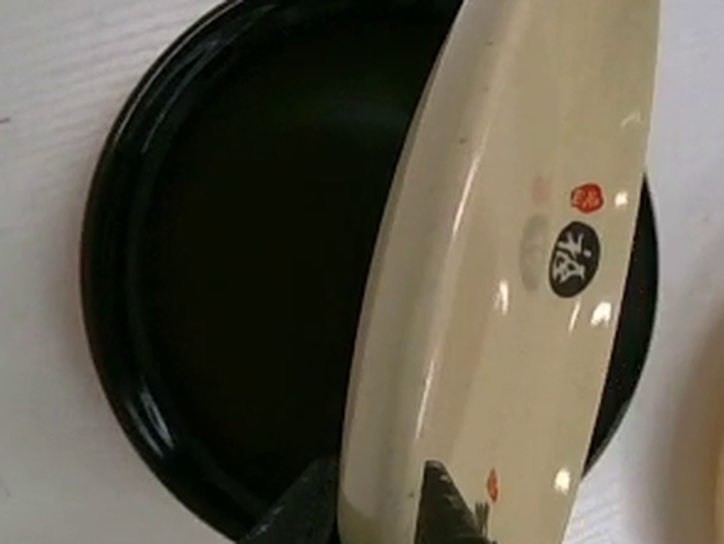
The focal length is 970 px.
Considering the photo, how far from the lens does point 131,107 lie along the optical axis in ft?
0.706

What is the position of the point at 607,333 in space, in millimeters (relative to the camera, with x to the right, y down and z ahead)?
(54, 14, 209)

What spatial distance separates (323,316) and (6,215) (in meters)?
0.080

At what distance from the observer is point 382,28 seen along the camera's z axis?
0.245 m

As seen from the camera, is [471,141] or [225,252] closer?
[471,141]

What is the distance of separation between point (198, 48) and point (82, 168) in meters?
0.043

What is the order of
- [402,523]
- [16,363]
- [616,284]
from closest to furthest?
1. [402,523]
2. [616,284]
3. [16,363]

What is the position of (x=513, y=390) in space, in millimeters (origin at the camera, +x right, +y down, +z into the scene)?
(31, 24, 194)

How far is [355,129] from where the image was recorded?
0.252m

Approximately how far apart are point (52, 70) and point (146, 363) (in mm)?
73

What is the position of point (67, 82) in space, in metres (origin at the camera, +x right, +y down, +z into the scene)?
(-0.069, -0.044, 0.237)

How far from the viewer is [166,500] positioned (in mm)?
243

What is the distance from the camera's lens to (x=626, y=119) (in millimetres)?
197

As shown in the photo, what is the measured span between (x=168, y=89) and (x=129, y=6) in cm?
3.5

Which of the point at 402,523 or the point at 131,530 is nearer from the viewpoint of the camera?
the point at 402,523

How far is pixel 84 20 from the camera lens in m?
0.238

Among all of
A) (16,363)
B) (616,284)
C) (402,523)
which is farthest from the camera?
(16,363)

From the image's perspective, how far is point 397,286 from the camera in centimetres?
10.9

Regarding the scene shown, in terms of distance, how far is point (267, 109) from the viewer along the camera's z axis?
0.243m

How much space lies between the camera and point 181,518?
24.4 cm

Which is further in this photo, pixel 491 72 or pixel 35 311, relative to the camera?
pixel 35 311

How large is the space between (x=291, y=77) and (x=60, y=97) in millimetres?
55

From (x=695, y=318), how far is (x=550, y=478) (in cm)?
11.3
